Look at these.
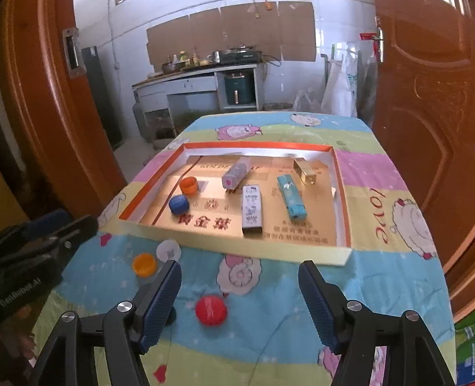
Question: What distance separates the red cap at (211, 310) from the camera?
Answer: 6.9 inches.

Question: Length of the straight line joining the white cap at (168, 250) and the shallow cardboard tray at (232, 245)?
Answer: 3.2 inches.

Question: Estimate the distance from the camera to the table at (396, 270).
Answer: 7.1 inches.

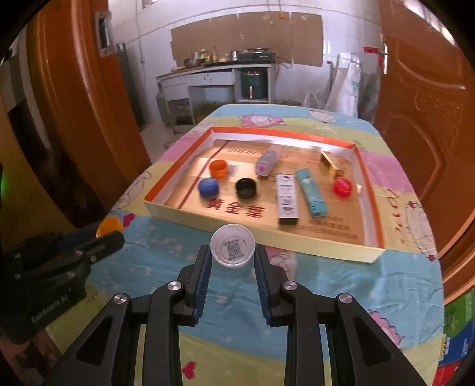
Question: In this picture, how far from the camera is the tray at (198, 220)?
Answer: 8.1 inches.

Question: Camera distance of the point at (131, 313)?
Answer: 2.3 inches.

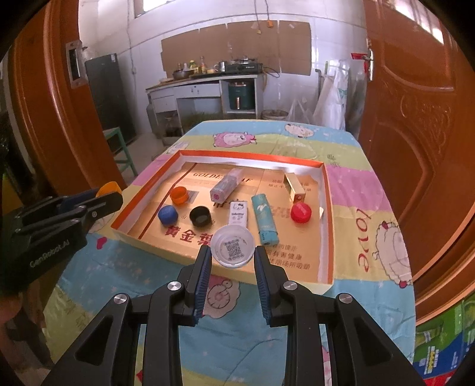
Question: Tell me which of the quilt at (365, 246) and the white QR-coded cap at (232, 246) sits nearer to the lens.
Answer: The white QR-coded cap.

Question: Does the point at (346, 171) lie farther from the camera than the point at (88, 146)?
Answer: Yep.

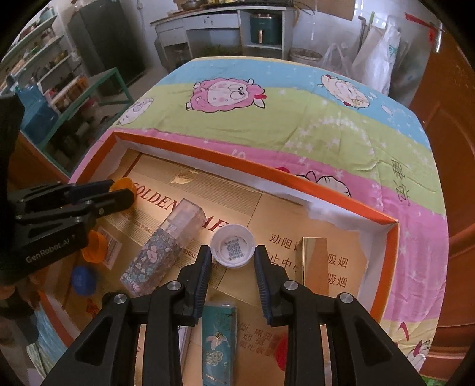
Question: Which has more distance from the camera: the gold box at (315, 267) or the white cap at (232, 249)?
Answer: The white cap.

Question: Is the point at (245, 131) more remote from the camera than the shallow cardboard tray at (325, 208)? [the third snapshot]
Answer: Yep.

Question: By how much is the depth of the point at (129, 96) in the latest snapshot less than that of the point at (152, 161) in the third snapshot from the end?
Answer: 19.2 inches.

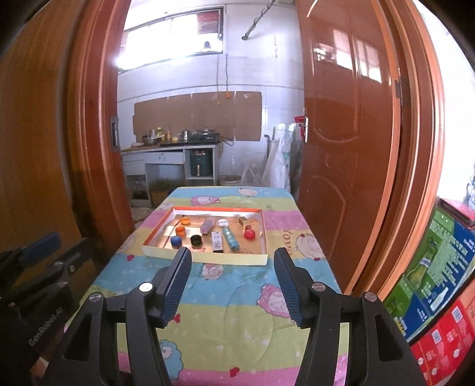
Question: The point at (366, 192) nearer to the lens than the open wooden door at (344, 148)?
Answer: Yep.

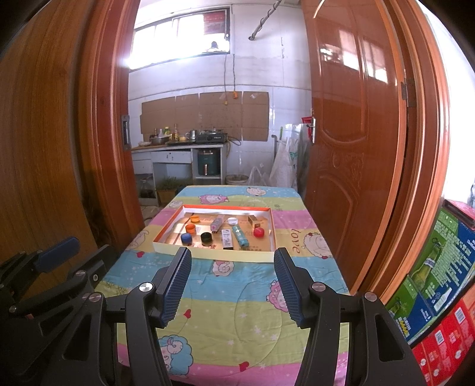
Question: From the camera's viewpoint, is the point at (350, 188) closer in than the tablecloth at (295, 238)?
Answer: Nope.

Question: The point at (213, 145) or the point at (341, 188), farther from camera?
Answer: The point at (213, 145).

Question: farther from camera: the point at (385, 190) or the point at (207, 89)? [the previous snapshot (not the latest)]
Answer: The point at (207, 89).

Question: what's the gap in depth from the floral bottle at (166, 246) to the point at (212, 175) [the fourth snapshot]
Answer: 1.9 inches.

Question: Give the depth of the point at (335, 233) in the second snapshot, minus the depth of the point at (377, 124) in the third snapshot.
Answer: -16.2 inches.

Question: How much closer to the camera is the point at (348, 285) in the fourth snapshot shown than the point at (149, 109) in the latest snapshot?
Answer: 81.6 inches.

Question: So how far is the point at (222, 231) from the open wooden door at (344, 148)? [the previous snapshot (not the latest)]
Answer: 24.8 inches.

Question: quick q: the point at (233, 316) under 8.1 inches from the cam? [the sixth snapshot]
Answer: Nope.

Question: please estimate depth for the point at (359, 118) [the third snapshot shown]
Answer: 44.2 inches.

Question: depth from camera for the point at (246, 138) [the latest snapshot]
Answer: 88.9 inches.

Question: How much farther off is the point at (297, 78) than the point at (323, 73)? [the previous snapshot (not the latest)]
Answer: 46.7 inches.

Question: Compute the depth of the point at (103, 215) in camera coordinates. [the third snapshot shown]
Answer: 5.1 inches.

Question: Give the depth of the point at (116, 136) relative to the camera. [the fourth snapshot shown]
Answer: 7.0 inches.

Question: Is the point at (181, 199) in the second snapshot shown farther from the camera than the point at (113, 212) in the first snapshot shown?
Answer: Nope.

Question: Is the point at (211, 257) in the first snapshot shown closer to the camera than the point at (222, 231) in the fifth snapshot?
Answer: Yep.

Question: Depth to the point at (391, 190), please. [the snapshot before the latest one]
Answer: 17.2 inches.

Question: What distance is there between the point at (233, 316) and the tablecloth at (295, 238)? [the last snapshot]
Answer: 11.5 inches.

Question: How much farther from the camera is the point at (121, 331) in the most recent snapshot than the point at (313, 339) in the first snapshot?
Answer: 2.5 inches.

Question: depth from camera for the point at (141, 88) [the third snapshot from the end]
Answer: 63.8 inches.

